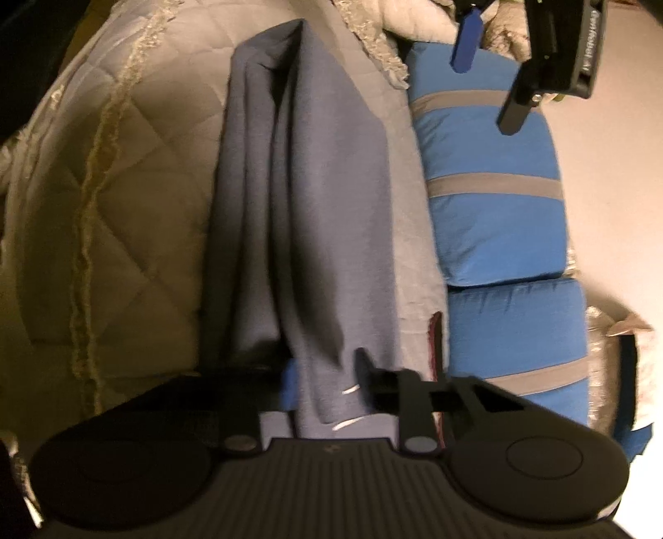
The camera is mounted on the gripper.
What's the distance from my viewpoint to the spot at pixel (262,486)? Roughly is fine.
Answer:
4 cm.
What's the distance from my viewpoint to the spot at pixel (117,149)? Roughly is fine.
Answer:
10 cm.
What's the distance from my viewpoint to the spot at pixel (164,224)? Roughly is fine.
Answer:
11 cm.
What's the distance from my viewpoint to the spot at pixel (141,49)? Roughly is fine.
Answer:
11 cm.
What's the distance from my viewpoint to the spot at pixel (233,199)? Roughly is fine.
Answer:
13 cm.
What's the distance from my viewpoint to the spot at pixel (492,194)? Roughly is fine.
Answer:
53 cm.
